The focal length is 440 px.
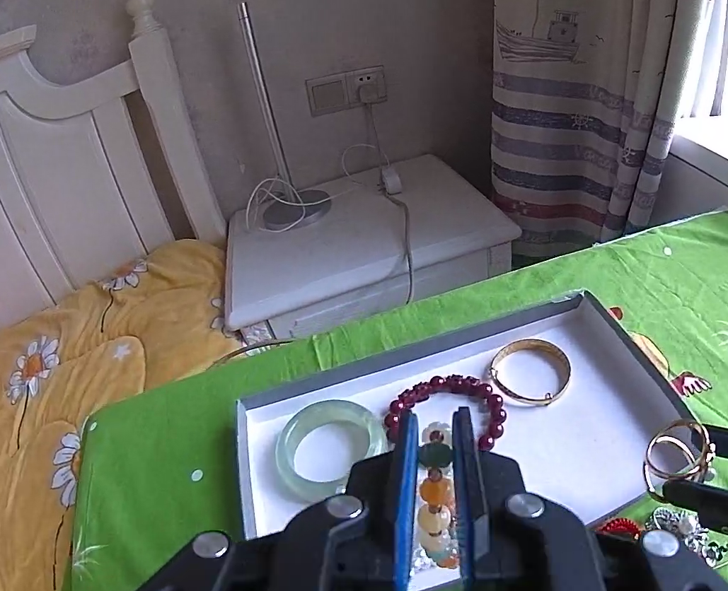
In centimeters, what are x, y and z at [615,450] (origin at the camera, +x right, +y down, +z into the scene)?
(16.7, 10.5, 24.5)

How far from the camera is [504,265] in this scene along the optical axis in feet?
2.567

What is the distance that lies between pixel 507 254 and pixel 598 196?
0.707 feet

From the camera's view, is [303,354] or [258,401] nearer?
[258,401]

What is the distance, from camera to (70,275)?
0.920 metres

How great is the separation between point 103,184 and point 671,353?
1.049 meters

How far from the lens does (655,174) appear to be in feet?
1.715

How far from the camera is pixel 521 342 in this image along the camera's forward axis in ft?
1.068

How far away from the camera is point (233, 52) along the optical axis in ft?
2.619

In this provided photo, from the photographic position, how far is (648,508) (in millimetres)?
208

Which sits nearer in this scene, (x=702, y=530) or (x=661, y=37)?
(x=702, y=530)

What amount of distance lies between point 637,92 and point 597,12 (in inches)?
8.06

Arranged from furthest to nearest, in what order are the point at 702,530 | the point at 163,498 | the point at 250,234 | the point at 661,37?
the point at 250,234
the point at 661,37
the point at 163,498
the point at 702,530

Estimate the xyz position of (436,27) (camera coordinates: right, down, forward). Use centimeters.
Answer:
(14.0, -61.9, 85.8)

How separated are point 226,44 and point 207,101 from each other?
13.0 centimetres

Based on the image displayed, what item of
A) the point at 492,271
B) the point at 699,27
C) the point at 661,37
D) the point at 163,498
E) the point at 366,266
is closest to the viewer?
the point at 163,498

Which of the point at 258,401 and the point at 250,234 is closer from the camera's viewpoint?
the point at 258,401

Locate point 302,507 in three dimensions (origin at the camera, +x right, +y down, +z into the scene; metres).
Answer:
(-0.046, 0.141, 0.269)

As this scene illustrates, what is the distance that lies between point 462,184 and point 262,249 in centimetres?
43.2

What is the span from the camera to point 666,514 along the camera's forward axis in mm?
197

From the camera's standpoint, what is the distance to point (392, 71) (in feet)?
2.974

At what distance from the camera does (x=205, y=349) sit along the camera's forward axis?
0.686 metres

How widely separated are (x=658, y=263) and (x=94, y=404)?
0.850 m
